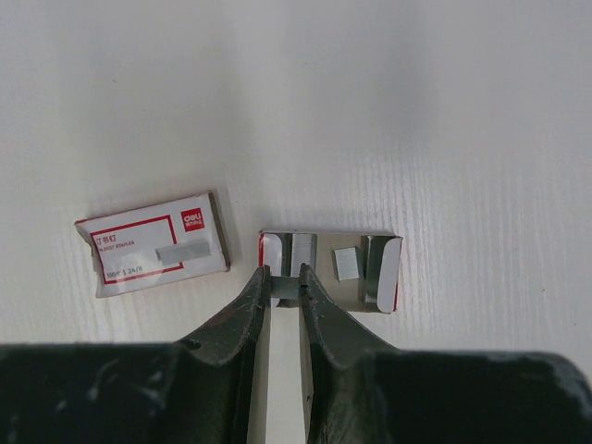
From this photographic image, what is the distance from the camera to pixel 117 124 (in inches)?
6.99

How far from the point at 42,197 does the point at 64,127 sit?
0.038 m

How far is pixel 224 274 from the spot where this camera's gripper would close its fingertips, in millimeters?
51

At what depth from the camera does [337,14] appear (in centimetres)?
17.1

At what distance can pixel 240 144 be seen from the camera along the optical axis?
17.9cm

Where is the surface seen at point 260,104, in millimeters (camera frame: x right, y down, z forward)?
(-17, -58, 176)

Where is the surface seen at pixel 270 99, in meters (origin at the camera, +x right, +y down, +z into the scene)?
(-0.012, -0.061, 0.176)

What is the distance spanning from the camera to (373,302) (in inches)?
7.19

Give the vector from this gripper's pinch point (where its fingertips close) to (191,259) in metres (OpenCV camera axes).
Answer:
(-0.047, -0.004, 0.026)

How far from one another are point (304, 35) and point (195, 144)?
0.244 feet

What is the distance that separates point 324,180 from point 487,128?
0.085 m

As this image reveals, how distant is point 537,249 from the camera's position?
185 millimetres

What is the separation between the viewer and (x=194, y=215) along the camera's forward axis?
173 millimetres

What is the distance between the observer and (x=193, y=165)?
0.180 meters

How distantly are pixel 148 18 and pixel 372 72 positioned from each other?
0.362 ft

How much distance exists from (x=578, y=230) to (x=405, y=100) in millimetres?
112

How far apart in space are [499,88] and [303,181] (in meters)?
0.106

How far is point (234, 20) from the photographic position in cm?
17.1

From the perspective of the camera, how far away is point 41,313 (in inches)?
7.48

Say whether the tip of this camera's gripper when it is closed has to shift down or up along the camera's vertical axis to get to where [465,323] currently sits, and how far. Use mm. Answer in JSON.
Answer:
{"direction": "down", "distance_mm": 32}

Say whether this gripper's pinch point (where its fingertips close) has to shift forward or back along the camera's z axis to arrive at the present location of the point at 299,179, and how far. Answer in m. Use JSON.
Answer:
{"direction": "forward", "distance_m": 0.032}

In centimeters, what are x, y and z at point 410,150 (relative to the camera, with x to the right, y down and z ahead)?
(5.6, -3.7, 17.9)
